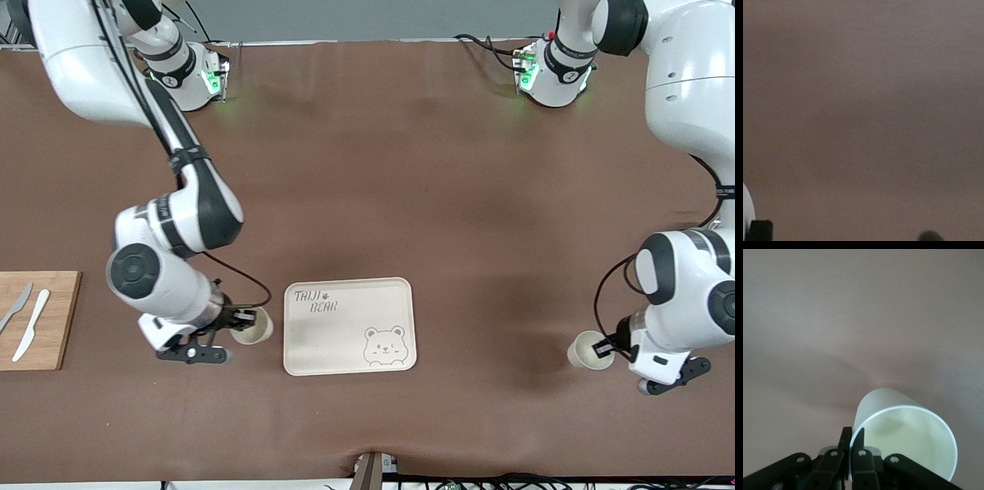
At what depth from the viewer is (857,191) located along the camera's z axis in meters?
0.329

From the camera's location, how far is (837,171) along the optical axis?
1.067ft

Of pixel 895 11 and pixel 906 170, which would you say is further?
pixel 906 170

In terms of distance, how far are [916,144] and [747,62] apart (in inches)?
5.05

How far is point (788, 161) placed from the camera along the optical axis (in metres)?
0.320

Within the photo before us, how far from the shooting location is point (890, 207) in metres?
0.334

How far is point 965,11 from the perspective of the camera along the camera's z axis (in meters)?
0.314

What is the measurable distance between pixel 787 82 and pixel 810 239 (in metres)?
0.113

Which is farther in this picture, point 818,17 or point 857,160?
point 857,160

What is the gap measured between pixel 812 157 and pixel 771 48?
0.080 m

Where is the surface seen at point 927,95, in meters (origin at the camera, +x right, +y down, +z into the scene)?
(0.042, -0.017, 0.322)

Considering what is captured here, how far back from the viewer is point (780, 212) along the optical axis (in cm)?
32.6

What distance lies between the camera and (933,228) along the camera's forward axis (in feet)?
1.114

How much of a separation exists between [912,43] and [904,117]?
0.166 feet

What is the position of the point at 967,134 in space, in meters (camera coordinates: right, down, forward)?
(0.069, 0.009, 0.330)

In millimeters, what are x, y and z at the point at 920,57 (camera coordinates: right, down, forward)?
(37, -42, 316)

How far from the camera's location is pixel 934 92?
32.2 cm

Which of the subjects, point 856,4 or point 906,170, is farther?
point 906,170

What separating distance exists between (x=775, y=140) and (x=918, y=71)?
0.107m

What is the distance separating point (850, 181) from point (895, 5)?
0.123 metres

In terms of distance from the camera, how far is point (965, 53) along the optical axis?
31.9cm
